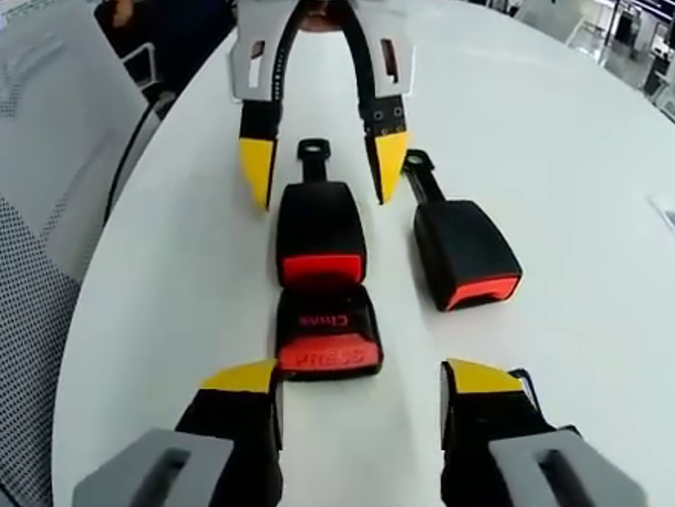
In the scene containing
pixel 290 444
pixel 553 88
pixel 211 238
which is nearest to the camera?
pixel 290 444

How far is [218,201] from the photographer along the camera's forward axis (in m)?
0.239

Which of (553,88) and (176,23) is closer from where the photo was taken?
(553,88)

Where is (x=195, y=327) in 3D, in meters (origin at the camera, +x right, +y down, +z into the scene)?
(-0.082, 0.043, 0.172)

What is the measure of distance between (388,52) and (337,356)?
167mm

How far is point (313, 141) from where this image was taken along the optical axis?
0.908 feet

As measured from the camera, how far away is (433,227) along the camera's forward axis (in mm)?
189

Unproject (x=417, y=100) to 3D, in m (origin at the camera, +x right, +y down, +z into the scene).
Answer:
(0.096, -0.185, 0.356)

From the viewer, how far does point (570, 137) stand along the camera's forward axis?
332mm

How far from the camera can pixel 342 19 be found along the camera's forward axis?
157 millimetres

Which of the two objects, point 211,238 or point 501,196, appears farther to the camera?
point 501,196

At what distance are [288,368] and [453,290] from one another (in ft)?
0.306

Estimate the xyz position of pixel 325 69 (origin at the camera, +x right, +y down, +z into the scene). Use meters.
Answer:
(-0.020, -0.267, 0.420)

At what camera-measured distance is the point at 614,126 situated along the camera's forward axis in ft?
1.240

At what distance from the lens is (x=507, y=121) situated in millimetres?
337

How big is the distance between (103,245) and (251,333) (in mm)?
146

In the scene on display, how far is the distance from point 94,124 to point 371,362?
1.067 ft

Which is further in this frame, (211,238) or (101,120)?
(101,120)

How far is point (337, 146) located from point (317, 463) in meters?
0.254

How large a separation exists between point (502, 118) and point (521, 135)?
0.039m

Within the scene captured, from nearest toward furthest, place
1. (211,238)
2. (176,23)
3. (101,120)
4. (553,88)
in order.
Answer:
(211,238), (101,120), (553,88), (176,23)

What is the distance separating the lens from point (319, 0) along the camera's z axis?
0.494 ft

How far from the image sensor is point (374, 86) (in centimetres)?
16.9
